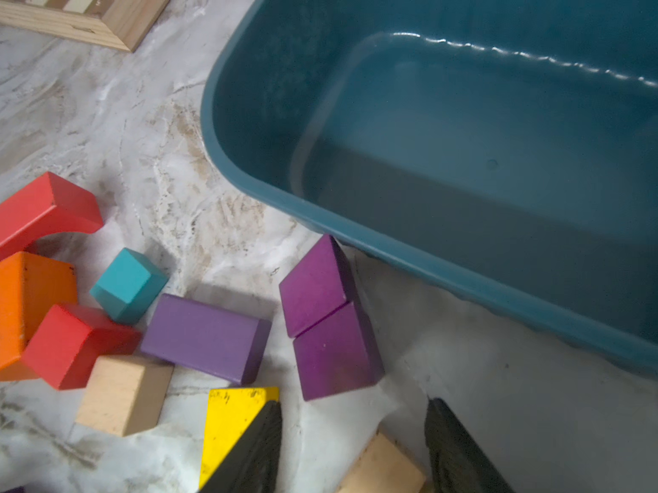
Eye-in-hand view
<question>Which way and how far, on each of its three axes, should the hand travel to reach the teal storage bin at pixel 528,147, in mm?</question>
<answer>right by 92mm, up by 66mm, forward by 99mm</answer>
